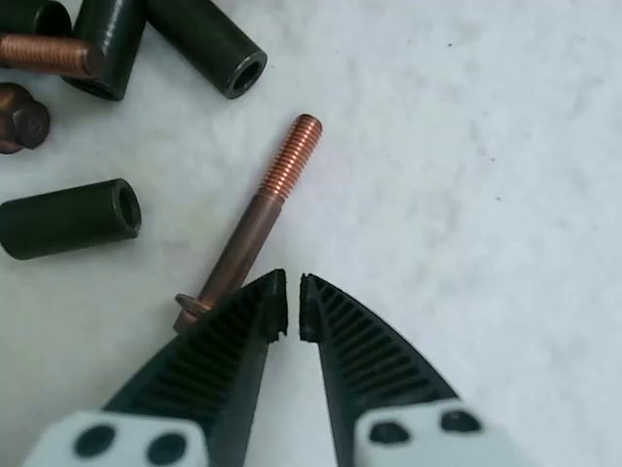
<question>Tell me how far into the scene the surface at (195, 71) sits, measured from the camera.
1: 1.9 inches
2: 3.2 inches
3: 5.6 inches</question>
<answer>3</answer>
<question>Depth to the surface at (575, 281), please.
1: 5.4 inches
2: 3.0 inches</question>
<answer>1</answer>
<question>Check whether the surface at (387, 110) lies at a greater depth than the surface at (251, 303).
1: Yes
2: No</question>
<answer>1</answer>
